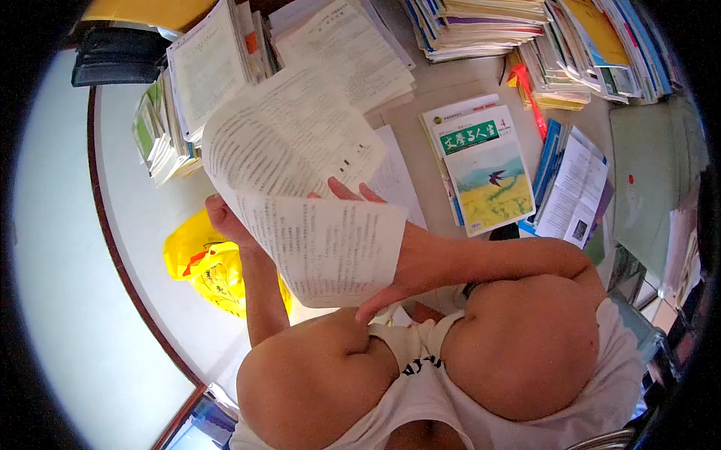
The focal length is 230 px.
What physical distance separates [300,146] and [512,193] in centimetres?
45.2

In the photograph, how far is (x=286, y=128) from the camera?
30.7cm

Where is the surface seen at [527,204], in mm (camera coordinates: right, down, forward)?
(379, -47, 441)

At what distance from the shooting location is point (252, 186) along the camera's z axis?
0.194 meters

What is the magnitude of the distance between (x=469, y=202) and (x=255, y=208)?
432 millimetres

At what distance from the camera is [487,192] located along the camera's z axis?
457mm

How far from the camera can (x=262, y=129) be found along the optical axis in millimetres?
243

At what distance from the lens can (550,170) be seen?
448 mm

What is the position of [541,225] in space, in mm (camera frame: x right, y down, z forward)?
(463, 4, 476)

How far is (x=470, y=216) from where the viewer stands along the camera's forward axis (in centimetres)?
47.8

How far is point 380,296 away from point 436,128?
35.7cm

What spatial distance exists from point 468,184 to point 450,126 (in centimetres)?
13.3

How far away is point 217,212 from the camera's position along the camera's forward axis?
0.256m

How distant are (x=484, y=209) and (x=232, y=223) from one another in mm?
487

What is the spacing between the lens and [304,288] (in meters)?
0.265

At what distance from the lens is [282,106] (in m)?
0.299

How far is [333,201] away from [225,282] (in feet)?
1.894

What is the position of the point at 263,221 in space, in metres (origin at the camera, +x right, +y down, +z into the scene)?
(-0.096, -0.002, 0.203)
